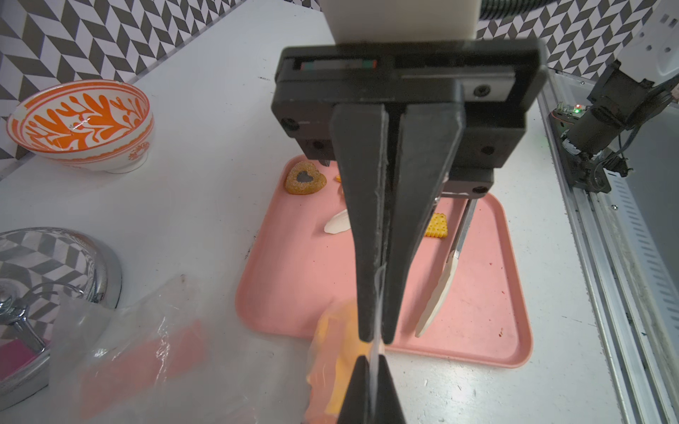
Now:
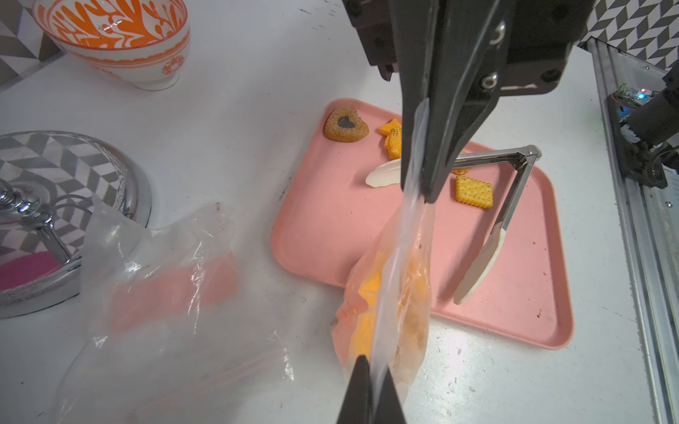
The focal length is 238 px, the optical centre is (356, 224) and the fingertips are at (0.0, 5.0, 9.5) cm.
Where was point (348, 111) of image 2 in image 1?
[306, 166]
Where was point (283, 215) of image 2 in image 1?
[248, 274]
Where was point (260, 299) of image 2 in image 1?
[228, 361]
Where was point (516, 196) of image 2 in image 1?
[466, 224]
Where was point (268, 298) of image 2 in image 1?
[236, 358]
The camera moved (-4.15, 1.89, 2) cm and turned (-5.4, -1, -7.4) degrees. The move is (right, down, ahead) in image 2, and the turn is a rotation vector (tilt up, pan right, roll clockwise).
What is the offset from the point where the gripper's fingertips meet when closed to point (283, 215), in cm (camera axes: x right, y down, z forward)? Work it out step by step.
In image 1: (248, 274)
Lens distortion: small
With the camera's turn undone = (248, 274) rotated by (5.4, 1, 7.4) degrees = (250, 237)
Parallax in x = 250 − 283 = -33 px
Pixels from centre = 250 − 356 = -106 px
Depth = (focal length × move right − pixels from centre × move ahead) / parallax = (238 × (-4.15) − (-106) × 2) / (-33) = (-987.7 − (-212)) / (-33) = -775.7 / (-33) = 23.5 cm
Right of the camera = (x − centre x) × depth / focal length = (283 − 356) × 23.5 / 238 = -7.2 cm
Down from the camera = (y − centre y) × depth / focal length = (215 − 224) × 23.5 / 238 = -0.9 cm
From the fingertips = (right, down, depth) − fingertips = (-7.2, -0.9, 23.5) − (0.0, 5.0, 9.5) = (-7.2, -5.9, 14.0) cm
Would the fingertips close on that exact spot? no
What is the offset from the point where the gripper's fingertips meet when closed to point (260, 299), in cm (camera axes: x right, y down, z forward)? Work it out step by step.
In image 1: (228, 361)
Lens distortion: small
With the camera's turn undone = (228, 361) rotated by (5.4, 1, 7.4) degrees = (225, 315)
Parallax in x = 225 − 260 = -35 px
Pixels from centre = 225 − 356 = -131 px
Depth = (focal length × move right − pixels from centre × move ahead) / parallax = (238 × (-4.15) − (-131) × 2) / (-35) = (-987.7 − (-262)) / (-35) = -725.7 / (-35) = 20.7 cm
Right of the camera ≈ -8.4 cm
Down from the camera ≈ 6.2 cm
From the fingertips = (right, down, depth) − fingertips = (-8.4, 6.2, 20.7) − (0.0, 5.0, 9.5) = (-8.4, 1.2, 11.2) cm
Would the fingertips close on that exact spot? no
